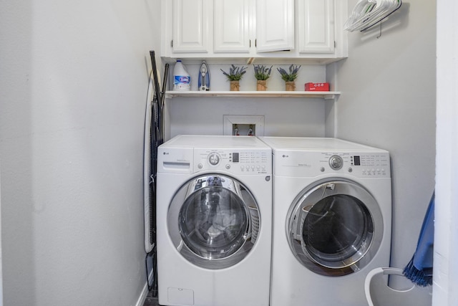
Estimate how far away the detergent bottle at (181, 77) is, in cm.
207.8
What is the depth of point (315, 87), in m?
2.139
